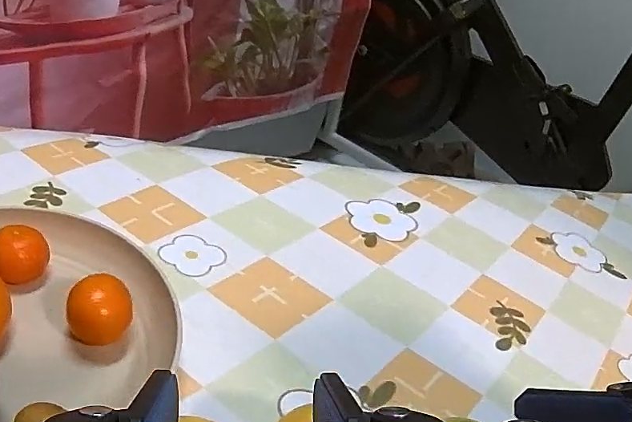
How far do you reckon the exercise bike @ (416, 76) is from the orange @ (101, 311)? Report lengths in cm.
Best guess: 124.9 centimeters.
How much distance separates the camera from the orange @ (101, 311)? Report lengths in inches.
11.5 inches, roughly.
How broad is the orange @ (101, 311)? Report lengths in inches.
My estimate is 1.3 inches.
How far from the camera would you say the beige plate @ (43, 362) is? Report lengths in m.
About 0.292 meters from the camera.
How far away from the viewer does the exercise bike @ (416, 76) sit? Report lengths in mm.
1356 millimeters, roughly.
